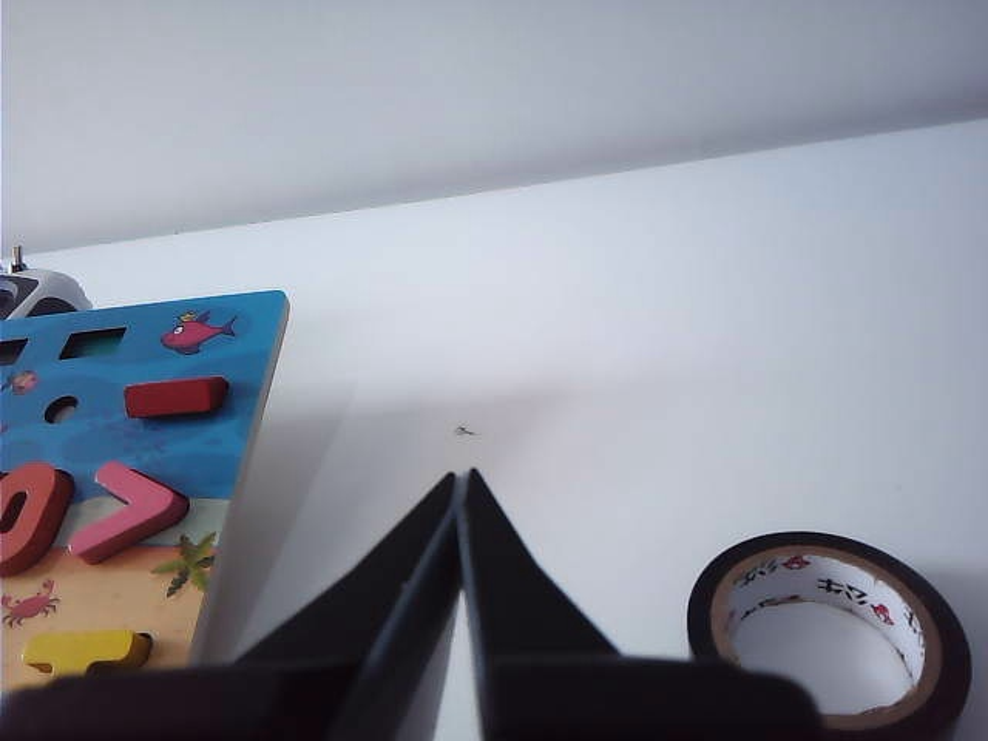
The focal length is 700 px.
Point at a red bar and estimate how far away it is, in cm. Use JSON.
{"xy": [173, 397], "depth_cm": 24.7}
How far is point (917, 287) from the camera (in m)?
0.320
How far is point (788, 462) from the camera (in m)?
0.248
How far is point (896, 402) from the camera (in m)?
0.263
